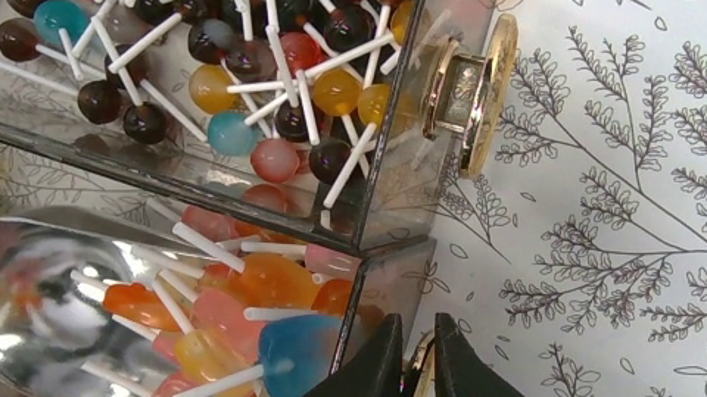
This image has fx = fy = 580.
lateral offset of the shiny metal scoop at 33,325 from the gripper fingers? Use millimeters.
left by 111
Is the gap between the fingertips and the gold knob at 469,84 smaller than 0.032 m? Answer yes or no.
no
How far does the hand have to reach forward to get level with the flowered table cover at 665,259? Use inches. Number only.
1.0
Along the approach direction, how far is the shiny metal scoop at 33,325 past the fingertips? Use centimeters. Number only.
0.8
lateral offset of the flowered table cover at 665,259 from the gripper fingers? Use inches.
right by 2.8
